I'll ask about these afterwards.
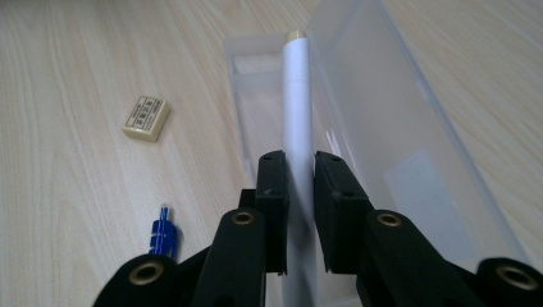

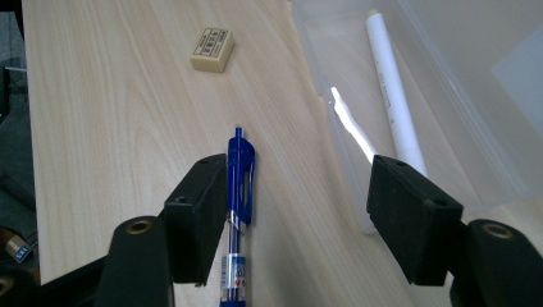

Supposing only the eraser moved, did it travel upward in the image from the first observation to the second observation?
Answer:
yes
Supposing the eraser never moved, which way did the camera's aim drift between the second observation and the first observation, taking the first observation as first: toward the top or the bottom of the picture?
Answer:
the bottom
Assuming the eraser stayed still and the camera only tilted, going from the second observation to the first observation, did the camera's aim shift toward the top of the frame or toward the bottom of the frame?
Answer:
toward the top of the frame
